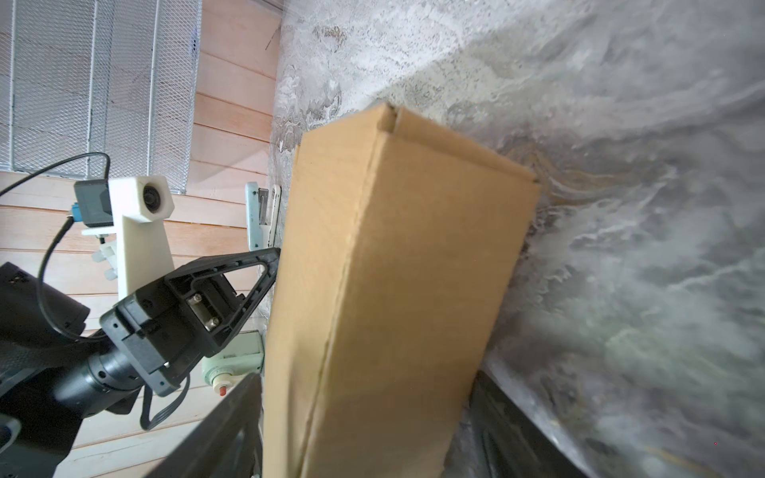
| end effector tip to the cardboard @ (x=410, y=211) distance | 6.5 cm. |
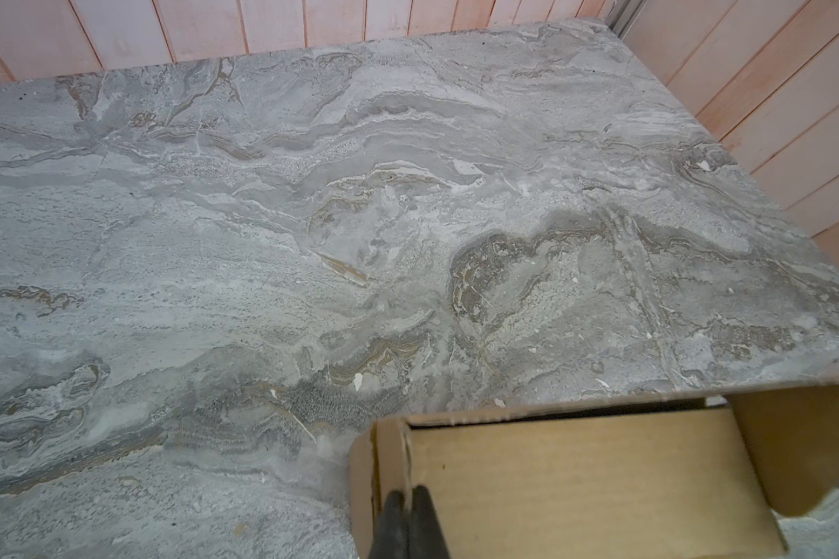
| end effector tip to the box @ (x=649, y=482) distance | 10.1 cm. |
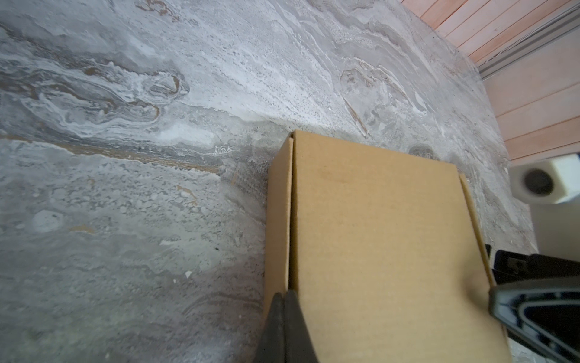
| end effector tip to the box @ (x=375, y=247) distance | 6.1 cm. |
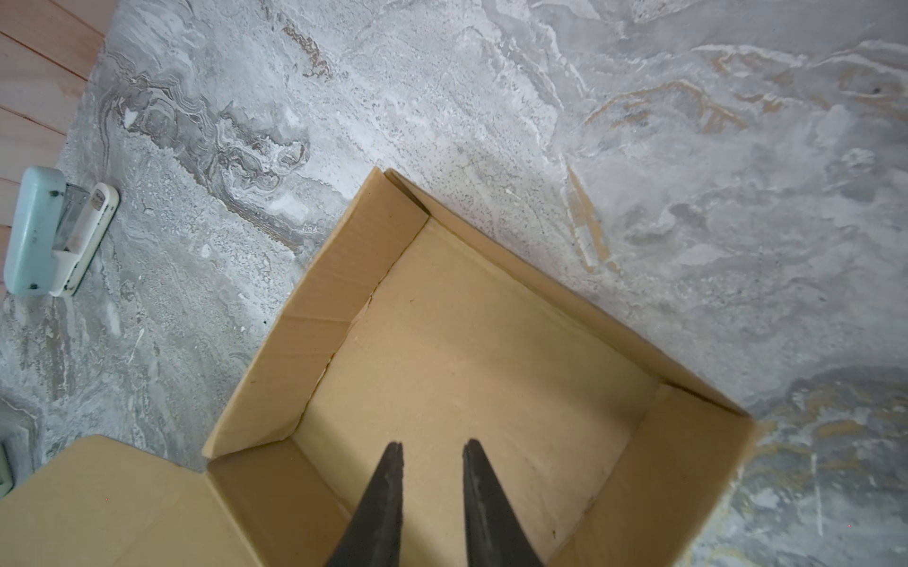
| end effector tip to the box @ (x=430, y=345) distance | 8.0 cm. |
